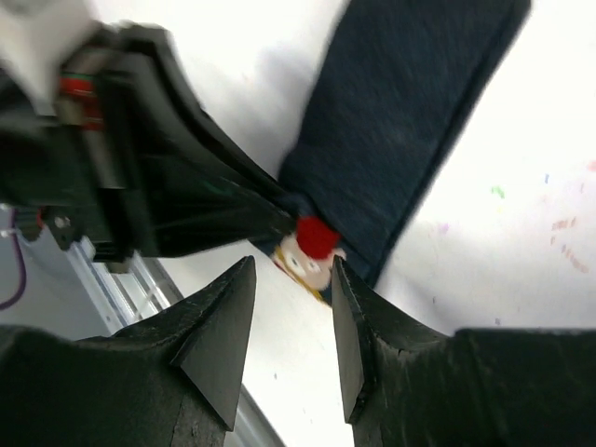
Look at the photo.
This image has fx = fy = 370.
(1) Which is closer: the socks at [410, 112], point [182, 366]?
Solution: That's point [182, 366].
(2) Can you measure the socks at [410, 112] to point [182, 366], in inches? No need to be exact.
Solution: Best guess: 6 in.
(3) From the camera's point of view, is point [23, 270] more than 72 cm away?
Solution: no
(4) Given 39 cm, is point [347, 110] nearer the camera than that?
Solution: yes
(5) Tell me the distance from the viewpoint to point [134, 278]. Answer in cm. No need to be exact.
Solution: The camera is 32 cm from point [134, 278].
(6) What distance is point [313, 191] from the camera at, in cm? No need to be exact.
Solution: Looks like 21 cm.
